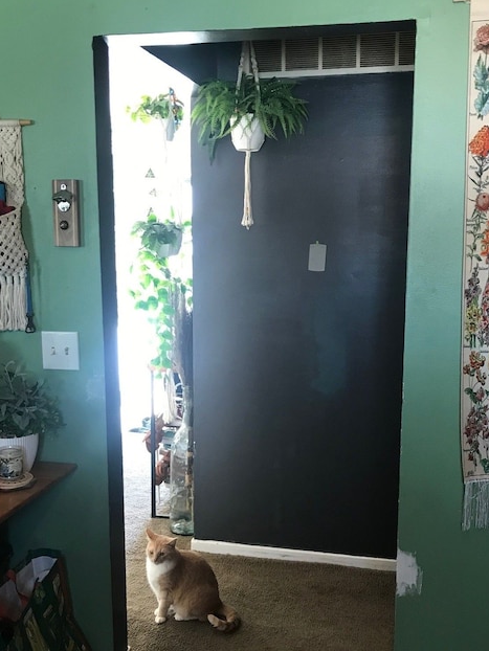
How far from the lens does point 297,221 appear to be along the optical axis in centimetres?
306

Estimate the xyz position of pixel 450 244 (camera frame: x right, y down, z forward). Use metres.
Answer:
(0.56, -0.22, 1.97)

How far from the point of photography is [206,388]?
10.7 feet

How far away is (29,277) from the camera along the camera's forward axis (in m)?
2.27

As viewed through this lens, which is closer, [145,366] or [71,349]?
[71,349]

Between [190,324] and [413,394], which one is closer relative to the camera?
[413,394]

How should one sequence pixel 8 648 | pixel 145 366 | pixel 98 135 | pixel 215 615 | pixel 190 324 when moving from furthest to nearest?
pixel 145 366
pixel 190 324
pixel 215 615
pixel 98 135
pixel 8 648

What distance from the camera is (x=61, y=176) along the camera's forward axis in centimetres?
221

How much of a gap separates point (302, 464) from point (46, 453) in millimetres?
1251

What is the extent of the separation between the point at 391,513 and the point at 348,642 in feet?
2.17

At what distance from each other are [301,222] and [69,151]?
3.80 ft

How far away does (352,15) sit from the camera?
1.96m

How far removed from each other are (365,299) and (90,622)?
164cm

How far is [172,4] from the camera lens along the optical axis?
6.74ft

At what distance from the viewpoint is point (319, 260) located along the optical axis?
3053mm

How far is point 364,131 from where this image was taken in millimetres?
2955

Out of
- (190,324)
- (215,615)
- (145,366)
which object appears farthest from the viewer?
(145,366)

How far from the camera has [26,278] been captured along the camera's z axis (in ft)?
7.40

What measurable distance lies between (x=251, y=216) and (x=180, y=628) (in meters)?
1.69

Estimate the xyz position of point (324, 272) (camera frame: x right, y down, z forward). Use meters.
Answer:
(0.34, -0.22, 3.06)

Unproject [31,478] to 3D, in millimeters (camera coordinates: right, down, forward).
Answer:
(-638, 460, 2133)

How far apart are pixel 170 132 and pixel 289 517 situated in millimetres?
1952

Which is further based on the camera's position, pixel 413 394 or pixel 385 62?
pixel 385 62
